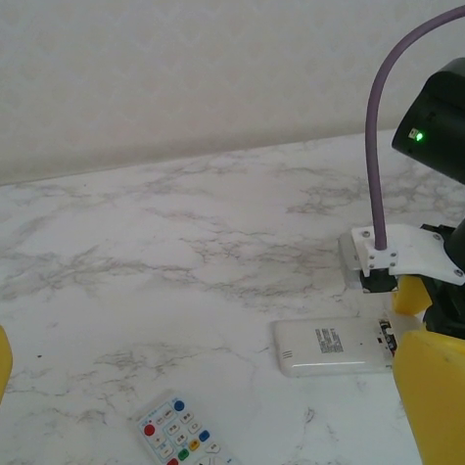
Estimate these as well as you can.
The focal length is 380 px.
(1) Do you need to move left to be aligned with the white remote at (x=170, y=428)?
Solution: Yes
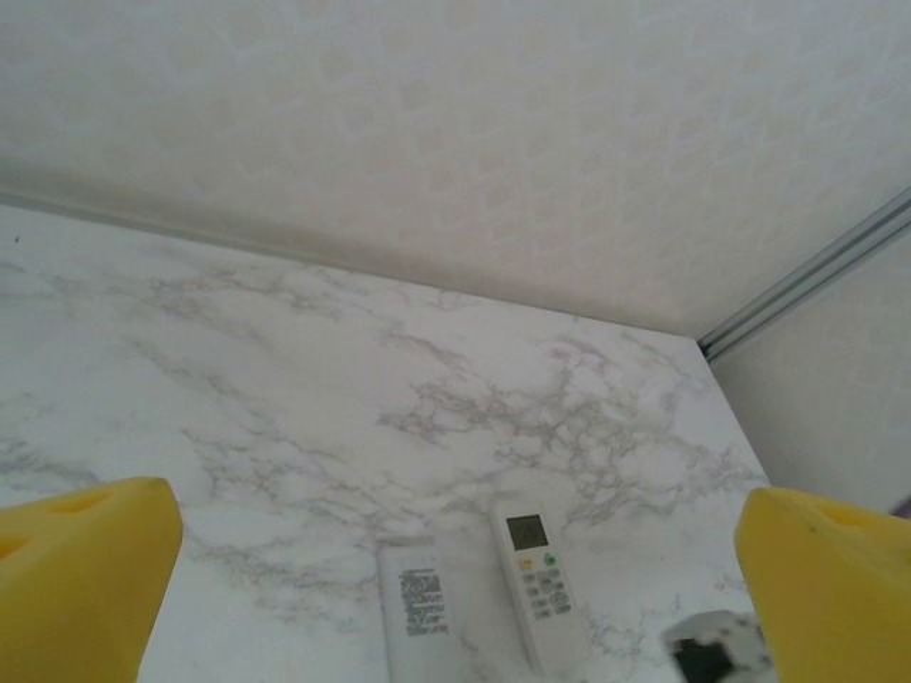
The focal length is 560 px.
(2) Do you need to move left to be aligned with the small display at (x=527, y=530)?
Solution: No
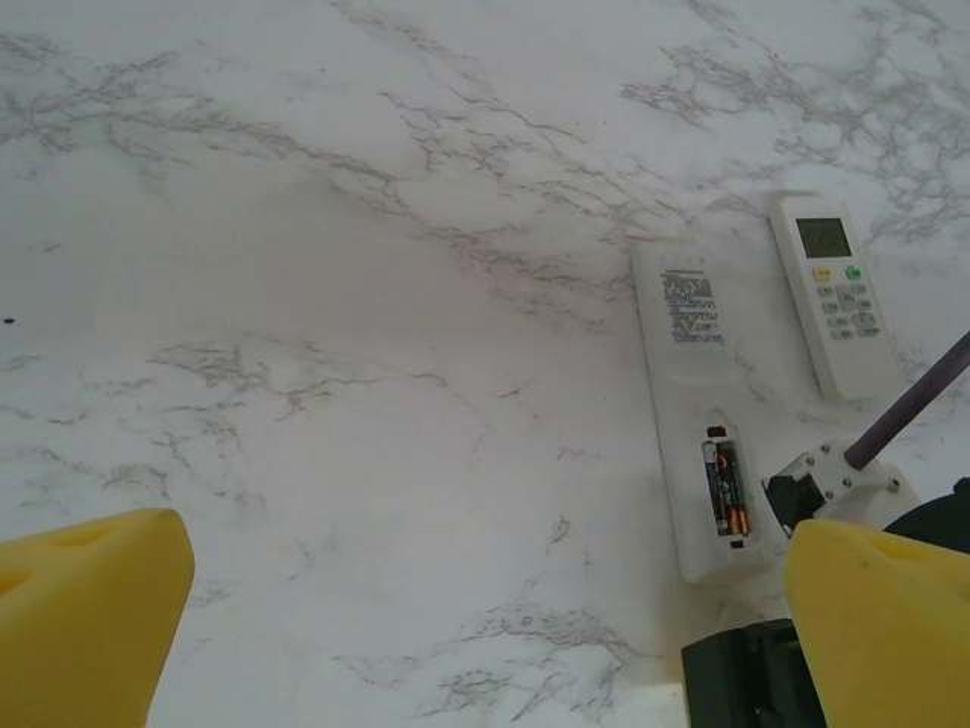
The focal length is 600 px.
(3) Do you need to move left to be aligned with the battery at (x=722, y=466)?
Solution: No
